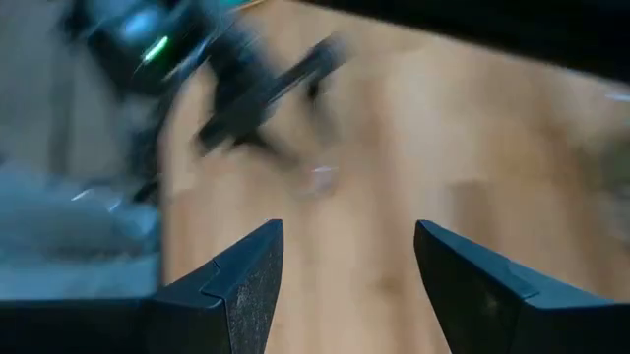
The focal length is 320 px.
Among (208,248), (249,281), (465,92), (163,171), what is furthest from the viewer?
(163,171)

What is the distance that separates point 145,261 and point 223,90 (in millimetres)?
367

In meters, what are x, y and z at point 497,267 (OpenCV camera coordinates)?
(0.039, 0.020, 0.070)

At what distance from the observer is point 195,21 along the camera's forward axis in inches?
10.54

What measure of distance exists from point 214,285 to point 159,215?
1.593 feet

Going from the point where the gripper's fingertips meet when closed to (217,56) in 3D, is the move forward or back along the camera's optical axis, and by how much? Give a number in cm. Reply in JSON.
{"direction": "forward", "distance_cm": 17.5}

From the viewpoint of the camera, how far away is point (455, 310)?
80mm

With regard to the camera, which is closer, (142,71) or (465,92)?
(142,71)

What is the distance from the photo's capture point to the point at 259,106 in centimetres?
26.9

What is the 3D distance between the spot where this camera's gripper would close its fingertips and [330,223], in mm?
301

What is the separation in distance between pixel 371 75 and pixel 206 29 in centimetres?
22.4

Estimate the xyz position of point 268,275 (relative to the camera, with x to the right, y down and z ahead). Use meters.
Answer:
(-0.014, 0.026, 0.084)

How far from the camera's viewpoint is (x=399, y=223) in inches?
15.05

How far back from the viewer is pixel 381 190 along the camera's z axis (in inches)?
15.56

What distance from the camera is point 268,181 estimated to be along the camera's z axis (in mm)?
444

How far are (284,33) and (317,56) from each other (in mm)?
216

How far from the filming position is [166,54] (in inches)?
9.47

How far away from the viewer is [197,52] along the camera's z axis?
0.906 ft

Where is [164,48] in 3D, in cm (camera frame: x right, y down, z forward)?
(-11.8, -9.8, 23.9)

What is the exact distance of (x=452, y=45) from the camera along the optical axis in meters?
0.40

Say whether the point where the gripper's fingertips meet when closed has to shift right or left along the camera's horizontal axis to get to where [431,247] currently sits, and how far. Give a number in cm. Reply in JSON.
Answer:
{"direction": "right", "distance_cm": 2.1}

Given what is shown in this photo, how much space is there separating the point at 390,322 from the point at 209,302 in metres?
0.36

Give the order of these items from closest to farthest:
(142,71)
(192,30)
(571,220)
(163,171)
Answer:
(142,71)
(192,30)
(571,220)
(163,171)

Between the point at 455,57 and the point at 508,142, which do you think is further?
the point at 455,57

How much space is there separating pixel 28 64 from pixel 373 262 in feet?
6.04

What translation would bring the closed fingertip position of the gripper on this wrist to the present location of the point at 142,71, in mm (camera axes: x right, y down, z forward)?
(-138, -95, 116)

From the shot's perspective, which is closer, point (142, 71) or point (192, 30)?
point (142, 71)
